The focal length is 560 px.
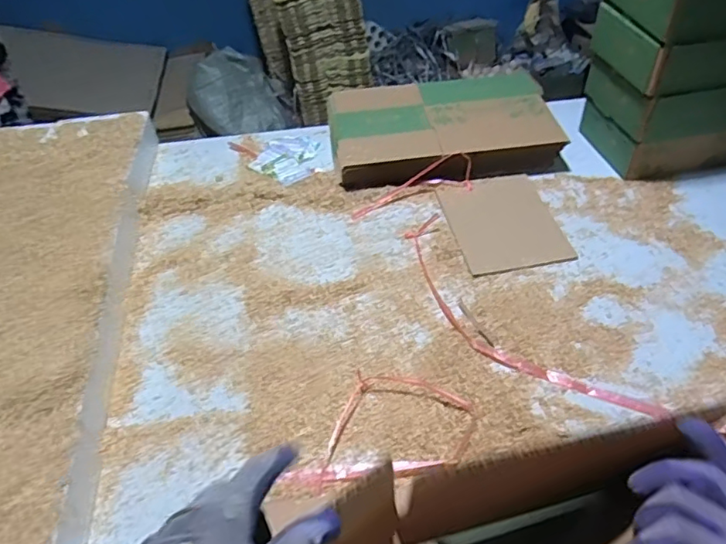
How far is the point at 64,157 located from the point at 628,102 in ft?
3.452

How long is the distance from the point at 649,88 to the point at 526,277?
0.392m

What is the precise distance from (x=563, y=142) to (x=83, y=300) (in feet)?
2.835

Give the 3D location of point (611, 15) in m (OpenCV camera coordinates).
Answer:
(0.444, -0.460, 0.974)

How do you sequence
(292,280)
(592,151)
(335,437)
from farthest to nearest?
1. (592,151)
2. (292,280)
3. (335,437)

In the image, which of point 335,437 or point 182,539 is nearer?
point 182,539

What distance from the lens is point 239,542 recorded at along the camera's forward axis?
282 mm

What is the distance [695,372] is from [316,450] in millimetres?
536

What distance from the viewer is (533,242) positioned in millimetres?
960

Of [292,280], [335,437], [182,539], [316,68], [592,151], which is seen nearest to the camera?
[182,539]

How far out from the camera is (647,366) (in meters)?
0.772

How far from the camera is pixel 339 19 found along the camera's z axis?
6.918 feet

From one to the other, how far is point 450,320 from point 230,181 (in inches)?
21.87

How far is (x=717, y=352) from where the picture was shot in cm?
78.2

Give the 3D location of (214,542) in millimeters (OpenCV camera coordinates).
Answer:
(-71, 130, 275)

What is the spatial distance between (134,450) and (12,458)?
0.130 meters

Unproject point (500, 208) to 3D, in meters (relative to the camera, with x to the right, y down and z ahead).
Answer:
(0.255, -0.118, 1.020)

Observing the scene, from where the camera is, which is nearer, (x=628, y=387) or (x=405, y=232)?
(x=628, y=387)

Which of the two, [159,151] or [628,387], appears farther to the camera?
[159,151]

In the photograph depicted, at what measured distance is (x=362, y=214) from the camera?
3.382 ft

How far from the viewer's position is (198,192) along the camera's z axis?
1086 millimetres

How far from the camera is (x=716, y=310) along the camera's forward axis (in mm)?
837

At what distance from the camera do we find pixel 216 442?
0.741 m
